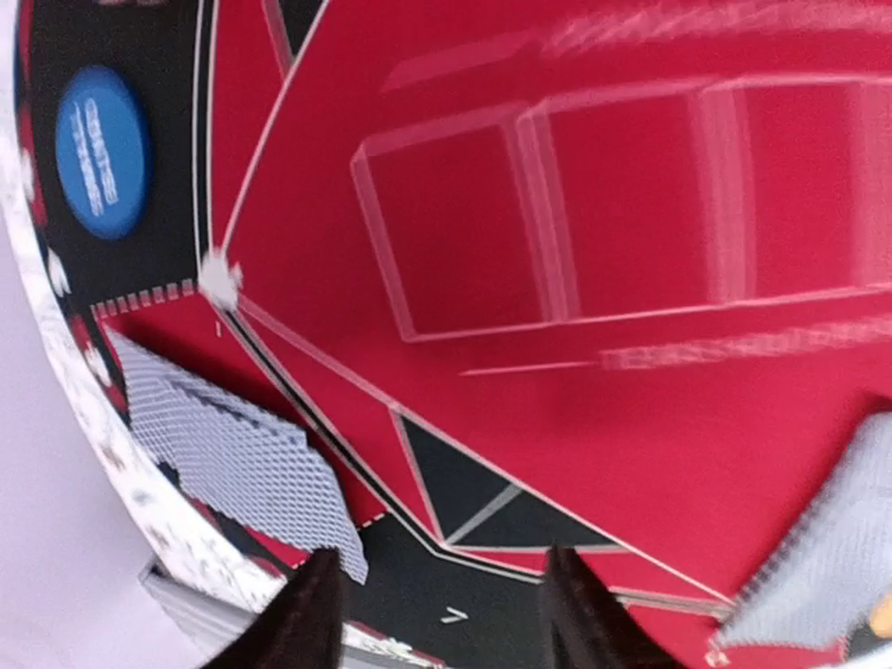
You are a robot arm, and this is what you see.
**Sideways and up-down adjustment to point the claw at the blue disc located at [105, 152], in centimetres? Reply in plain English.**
The move is 10.0 centimeters to the left and 8.7 centimeters up.

